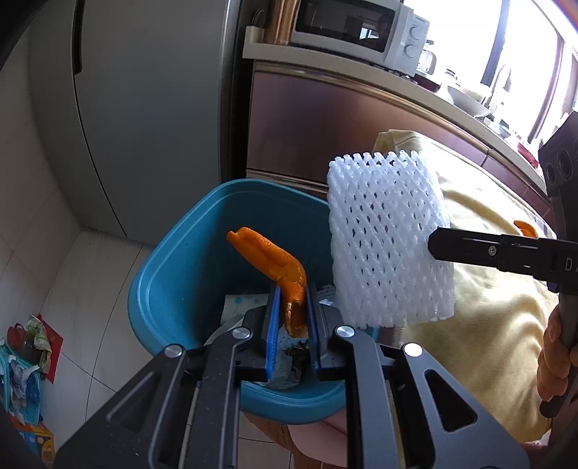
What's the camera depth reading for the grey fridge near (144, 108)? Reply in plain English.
Close to 39.4 centimeters.
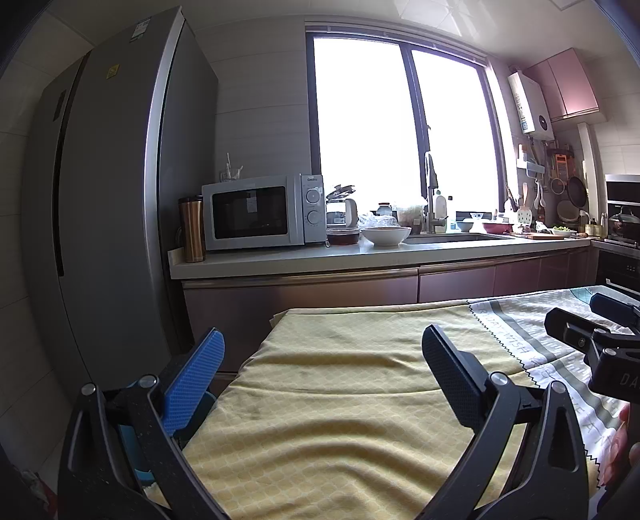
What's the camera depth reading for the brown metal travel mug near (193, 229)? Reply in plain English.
Close to 67.3 centimeters.
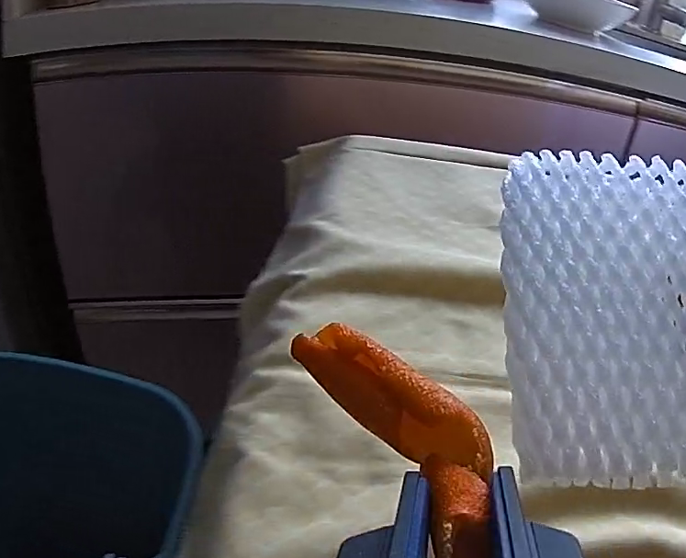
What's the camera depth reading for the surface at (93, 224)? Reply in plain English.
Close to 64.2 centimeters.
